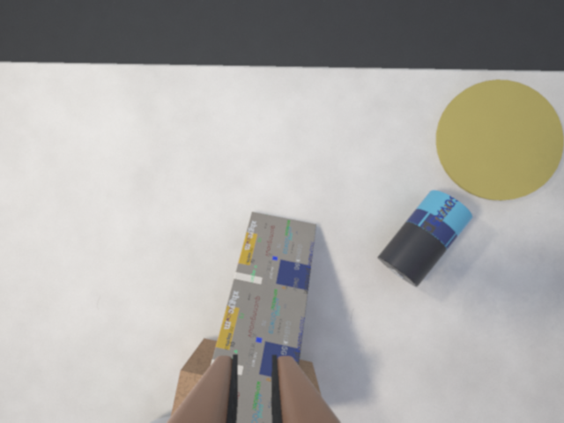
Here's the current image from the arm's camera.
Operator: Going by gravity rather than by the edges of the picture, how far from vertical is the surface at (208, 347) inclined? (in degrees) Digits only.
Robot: 0
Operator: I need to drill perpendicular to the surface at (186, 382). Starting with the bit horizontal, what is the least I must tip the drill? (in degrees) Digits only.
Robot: 90
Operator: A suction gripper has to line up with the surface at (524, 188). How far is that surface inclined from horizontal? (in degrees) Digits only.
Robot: 0
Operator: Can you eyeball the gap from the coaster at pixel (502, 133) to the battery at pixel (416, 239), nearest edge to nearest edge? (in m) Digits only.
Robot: 0.019
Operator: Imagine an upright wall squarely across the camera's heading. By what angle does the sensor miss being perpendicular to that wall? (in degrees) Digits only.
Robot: 4
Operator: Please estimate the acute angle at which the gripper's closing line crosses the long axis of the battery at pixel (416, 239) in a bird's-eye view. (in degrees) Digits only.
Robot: 51
